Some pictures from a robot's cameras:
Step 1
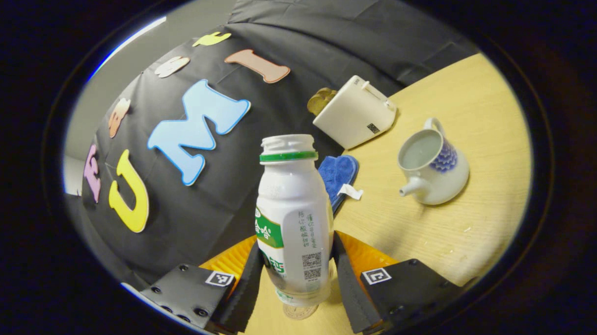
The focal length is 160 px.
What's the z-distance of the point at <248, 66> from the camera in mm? Approximately 512 millimeters.
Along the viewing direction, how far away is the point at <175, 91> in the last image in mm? Around 449 millimeters.
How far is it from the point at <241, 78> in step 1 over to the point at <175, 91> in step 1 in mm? My estimate is 313 millimeters.
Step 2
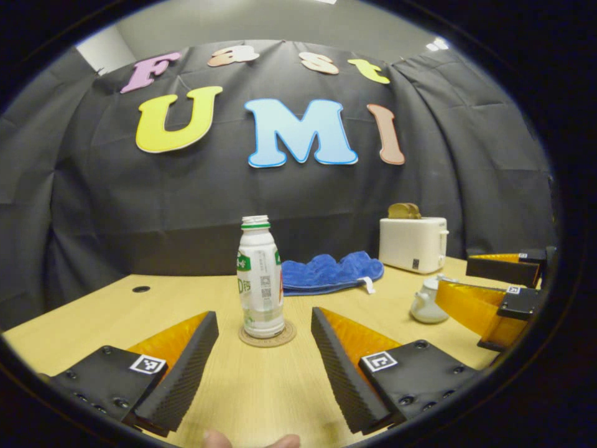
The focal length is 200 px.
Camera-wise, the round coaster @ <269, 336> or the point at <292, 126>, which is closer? That's the round coaster @ <269, 336>.
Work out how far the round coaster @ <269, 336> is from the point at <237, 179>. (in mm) Roughly 509 millimeters.
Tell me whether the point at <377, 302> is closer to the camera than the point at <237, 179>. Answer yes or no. Yes
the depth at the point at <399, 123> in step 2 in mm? 724 millimeters.
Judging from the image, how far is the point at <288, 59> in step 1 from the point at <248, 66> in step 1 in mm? Around 174 millimeters.
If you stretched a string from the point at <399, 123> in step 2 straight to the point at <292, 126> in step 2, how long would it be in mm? That's roughly 526 millimeters.
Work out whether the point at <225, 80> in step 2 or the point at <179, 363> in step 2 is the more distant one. The point at <225, 80> in step 2, it's more distant.
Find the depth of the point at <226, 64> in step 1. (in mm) 500 millimeters or so.
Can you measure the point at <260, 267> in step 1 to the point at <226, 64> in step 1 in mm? Best guess: 795 millimeters.
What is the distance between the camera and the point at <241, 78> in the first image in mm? Somewhere near 508 millimeters.
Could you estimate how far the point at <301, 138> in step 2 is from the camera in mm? Looks like 632 millimeters.
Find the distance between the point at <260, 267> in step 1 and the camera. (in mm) I'd say 91 millimeters.
